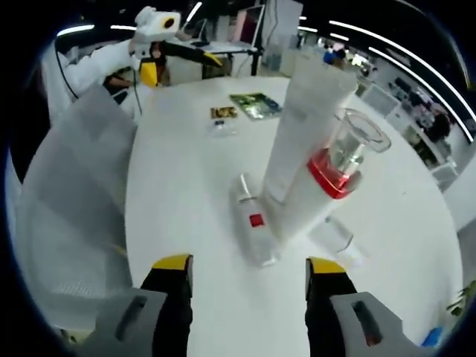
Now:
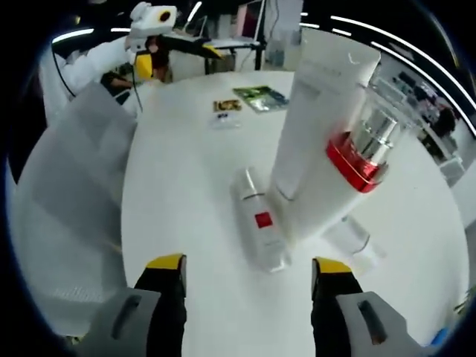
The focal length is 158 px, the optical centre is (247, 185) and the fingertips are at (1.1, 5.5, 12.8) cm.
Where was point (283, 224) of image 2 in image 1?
[274, 224]
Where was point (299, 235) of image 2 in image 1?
[288, 234]
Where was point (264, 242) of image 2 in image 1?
[257, 240]
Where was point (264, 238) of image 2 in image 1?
[257, 236]
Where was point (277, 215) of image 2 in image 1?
[268, 216]
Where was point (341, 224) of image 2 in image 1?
[325, 225]
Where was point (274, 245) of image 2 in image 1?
[266, 242]
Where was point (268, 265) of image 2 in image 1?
[261, 261]
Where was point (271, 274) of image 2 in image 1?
[263, 269]
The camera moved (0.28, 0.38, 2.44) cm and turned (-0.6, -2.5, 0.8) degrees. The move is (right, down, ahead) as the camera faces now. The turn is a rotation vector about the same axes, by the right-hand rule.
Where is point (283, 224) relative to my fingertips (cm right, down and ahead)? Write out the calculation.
Same point in image 1: (274, 224)
Lens distortion: small
Without the rotation = (274, 224) rotated by (0.6, 2.5, -0.8) degrees = (282, 222)
Disparity in y = 222 - 224 = -2 px, too small to triangulate
Estimated depth ≈ 16.2 cm
Right of the camera ≈ 3.9 cm
Down from the camera ≈ 4.1 cm
From the fingertips = (right, down, depth) - fingertips = (3.9, 4.1, 16.2) - (1.1, 5.5, 12.8) = (2.8, -1.4, 3.4) cm
Is that point where the fingertips would close? no
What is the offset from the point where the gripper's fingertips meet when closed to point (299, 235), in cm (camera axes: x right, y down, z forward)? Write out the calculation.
Same point in image 1: (288, 234)
Lens distortion: small
Without the rotation = (288, 234) rotated by (0.6, 2.5, -0.8) degrees = (296, 232)
Disparity in x = 296 - 299 = -3 px, too small to triangulate
Estimated depth ≈ 15.1 cm
Right of the camera ≈ 5.4 cm
Down from the camera ≈ 5.2 cm
From the fingertips = (right, down, depth) - fingertips = (5.4, 5.2, 15.1) - (1.1, 5.5, 12.8) = (4.3, -0.3, 2.3) cm
Is that point where the fingertips would close? no
